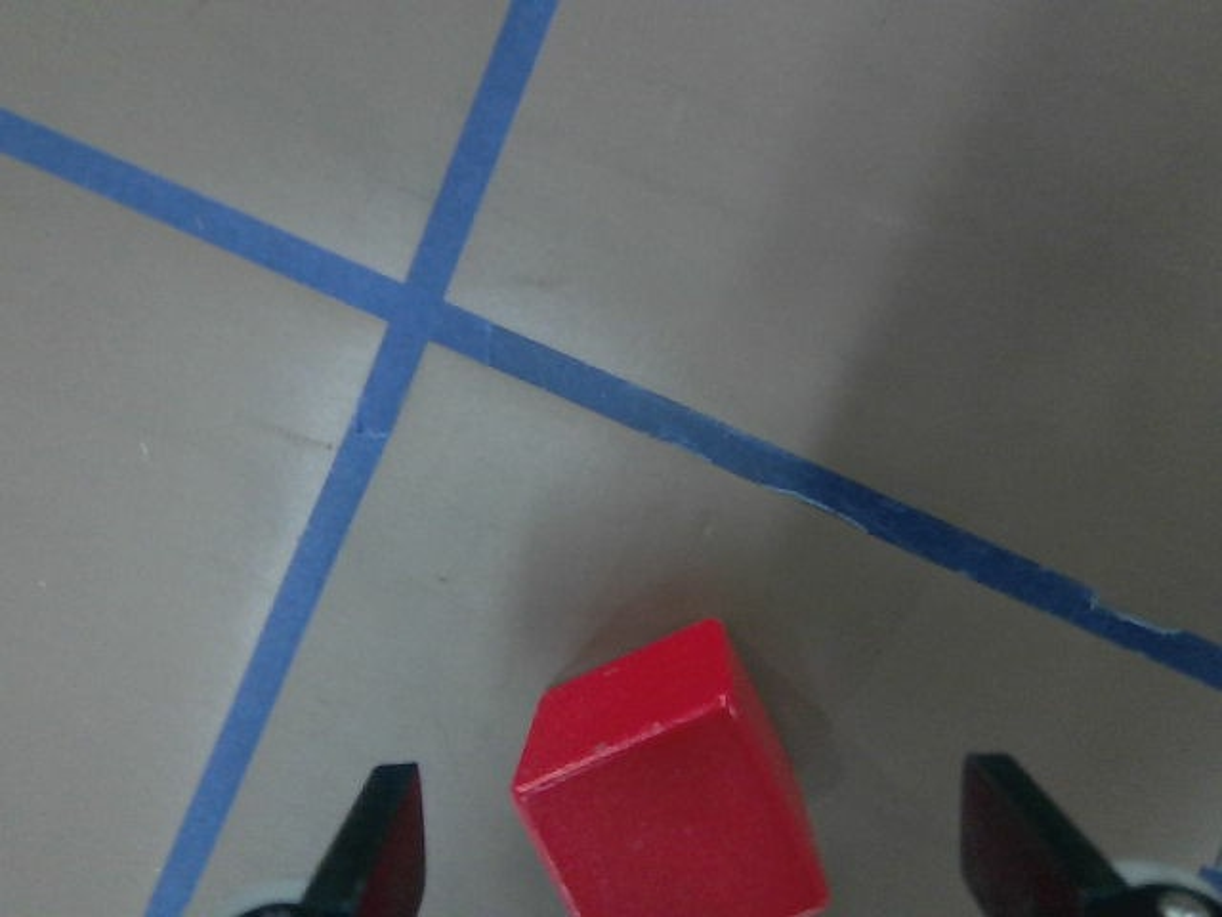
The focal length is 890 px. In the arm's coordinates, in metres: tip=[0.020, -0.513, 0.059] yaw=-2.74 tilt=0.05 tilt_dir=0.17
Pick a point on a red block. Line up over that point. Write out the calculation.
Red block: pixel (671, 795)
Where the gripper would land: (683, 751)
Gap right in the image: about -0.002 m
Gap up in the image: about -0.009 m
Image right, in the arm's axes = (cos(yaw), sin(yaw)) = (cos(-2.74), sin(-2.74)) = (-0.920, -0.391)
Image up, in the arm's axes = (-sin(yaw), cos(yaw)) = (0.391, -0.920)
Move = gap right * image right + gap up * image up = -0.002 * (-0.920, -0.391) + (-0.009) * (0.391, -0.920) = (-0.002, 0.009) m
Goal = tip + move = (0.020, -0.513) + (-0.002, 0.009) = (0.018, -0.504) m
Distance to move = sqrt((-0.002)^2 + 0.009^2) = 0.009 m
Lined up to begin with (within 0.02 m)? 0.009 < 0.02, so yes
